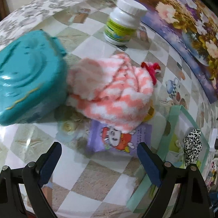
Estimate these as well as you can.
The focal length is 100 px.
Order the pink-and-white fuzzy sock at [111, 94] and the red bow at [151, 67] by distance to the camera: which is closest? The pink-and-white fuzzy sock.
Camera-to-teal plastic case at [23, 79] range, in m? 0.050m.
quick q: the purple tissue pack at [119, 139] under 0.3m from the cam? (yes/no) Yes.
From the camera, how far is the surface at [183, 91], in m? 0.231m.
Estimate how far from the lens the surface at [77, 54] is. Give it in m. 0.158m.
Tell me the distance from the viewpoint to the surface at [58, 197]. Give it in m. 0.105m.
